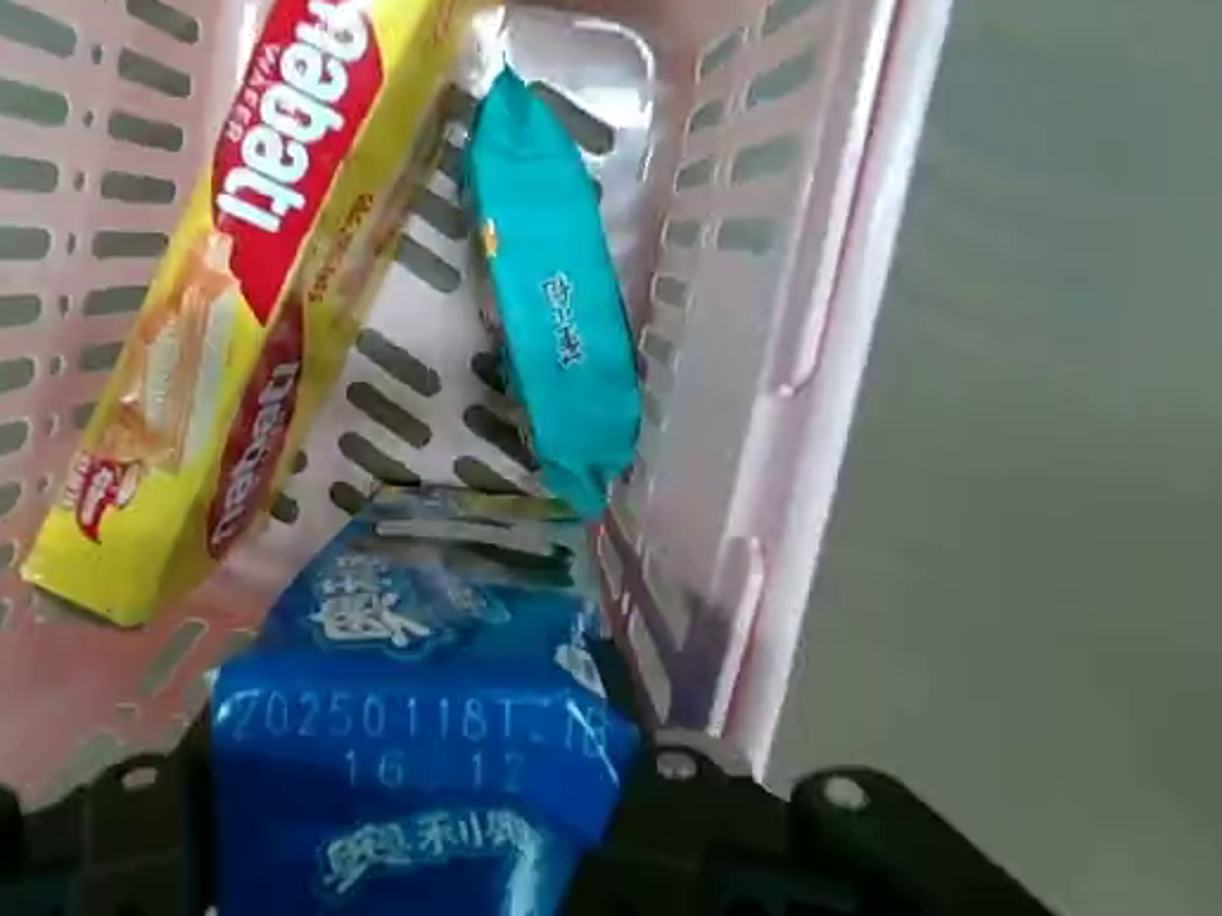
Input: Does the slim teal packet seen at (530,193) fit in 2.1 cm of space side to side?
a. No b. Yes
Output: a.
